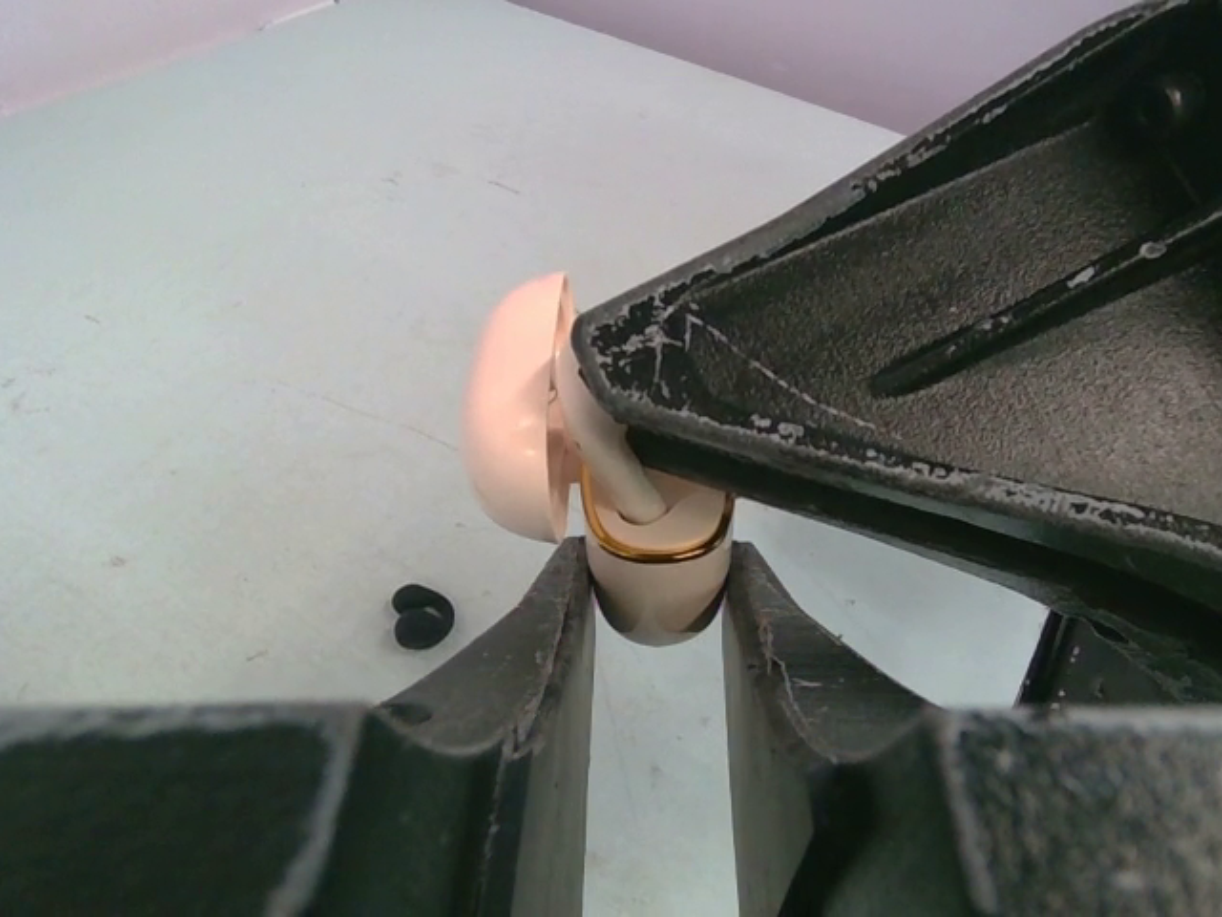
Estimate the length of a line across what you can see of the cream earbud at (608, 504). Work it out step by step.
Real span ≈ 5.5 cm
Endpoints: (481, 336), (701, 627)
Apparent span = √((701 - 481)² + (627 - 336)²) = 365 px
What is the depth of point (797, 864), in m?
0.063
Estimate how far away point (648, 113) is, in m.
0.613
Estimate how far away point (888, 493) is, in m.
0.092
